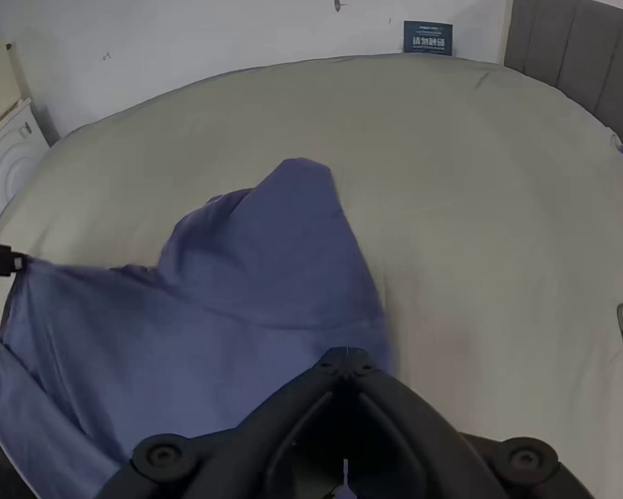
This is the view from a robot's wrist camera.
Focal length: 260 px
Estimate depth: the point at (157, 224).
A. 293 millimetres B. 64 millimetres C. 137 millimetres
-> A.
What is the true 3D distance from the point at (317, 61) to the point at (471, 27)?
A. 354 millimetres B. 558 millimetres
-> B.
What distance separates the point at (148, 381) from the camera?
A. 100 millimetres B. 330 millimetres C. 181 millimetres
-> C.
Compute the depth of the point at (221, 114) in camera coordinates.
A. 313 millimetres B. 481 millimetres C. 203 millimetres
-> B.
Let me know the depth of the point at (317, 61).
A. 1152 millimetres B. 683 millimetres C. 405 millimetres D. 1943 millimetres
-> B.
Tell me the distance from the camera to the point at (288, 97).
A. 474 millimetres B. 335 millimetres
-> A.
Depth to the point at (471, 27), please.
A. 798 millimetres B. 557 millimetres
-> B.
